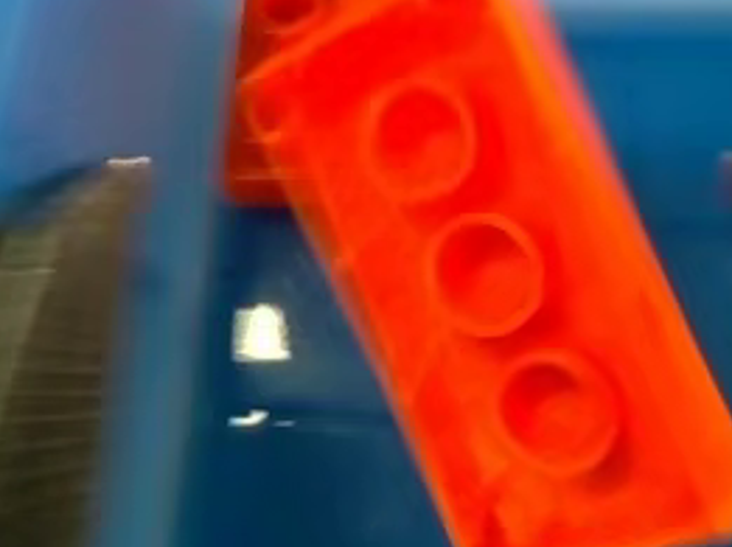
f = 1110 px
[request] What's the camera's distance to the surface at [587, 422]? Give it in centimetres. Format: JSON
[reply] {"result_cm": 11.4}
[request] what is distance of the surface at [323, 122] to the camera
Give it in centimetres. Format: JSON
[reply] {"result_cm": 12.4}
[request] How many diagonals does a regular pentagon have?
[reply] A regular pentagon has five diagonals.
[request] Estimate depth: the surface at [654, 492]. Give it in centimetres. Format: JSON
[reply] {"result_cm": 11.1}
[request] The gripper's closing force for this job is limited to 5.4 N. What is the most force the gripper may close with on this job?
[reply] 5.4 N
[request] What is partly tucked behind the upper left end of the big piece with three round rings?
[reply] Another orange-red piece is partly tucked behind it.
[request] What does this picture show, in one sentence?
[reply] It is a blurry close-up of a bright orange-red toy brick, with rings on the side facing us, in front of a shiny blue surface.
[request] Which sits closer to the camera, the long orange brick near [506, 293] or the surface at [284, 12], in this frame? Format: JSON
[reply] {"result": "long orange brick near [506, 293]"}
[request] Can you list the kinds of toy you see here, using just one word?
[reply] Bricks
